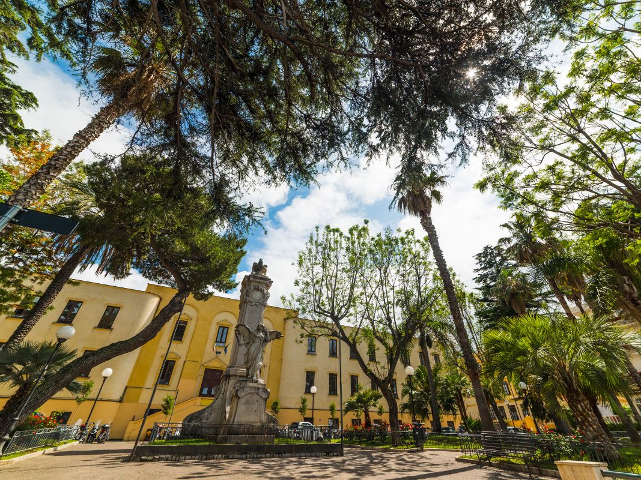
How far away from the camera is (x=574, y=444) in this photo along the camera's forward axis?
6965mm

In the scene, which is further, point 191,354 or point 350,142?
point 191,354

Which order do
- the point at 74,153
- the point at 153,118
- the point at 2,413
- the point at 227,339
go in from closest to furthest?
1. the point at 153,118
2. the point at 74,153
3. the point at 2,413
4. the point at 227,339

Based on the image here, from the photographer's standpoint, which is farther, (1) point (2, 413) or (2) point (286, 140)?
(1) point (2, 413)

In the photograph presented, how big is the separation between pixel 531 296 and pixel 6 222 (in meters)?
22.9

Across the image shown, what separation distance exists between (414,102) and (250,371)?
1117 cm

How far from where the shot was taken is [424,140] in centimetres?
524

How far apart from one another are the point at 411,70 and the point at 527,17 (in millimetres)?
1902

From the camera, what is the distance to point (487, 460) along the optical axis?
930cm

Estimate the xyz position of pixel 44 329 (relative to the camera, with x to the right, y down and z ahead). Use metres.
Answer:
(-19.38, 6.34, 20.10)

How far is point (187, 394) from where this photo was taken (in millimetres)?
21876

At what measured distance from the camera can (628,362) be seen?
959 centimetres

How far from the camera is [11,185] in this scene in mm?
13097

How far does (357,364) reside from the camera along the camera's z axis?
27.5 m

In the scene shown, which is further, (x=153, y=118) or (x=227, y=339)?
(x=227, y=339)

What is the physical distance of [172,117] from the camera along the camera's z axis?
5.81 meters

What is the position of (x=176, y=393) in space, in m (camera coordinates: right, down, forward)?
(-11.02, 11.83, 21.38)

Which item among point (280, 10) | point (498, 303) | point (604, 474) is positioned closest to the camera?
point (604, 474)

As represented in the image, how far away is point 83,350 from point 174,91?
23032mm

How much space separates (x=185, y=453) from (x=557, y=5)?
1350 centimetres

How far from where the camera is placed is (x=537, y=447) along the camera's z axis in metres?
8.01

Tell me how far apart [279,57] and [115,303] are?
2487 cm

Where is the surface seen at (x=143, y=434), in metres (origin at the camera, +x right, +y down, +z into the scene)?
(-12.77, 14.10, 20.26)
